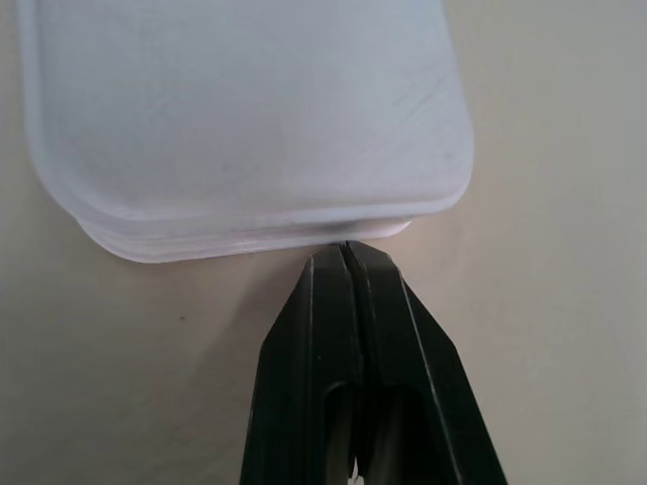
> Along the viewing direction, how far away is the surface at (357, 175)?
That's 8.3 cm.
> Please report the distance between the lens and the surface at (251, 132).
7.7 cm, roughly.
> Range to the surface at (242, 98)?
Roughly 7.9 cm from the viewpoint.
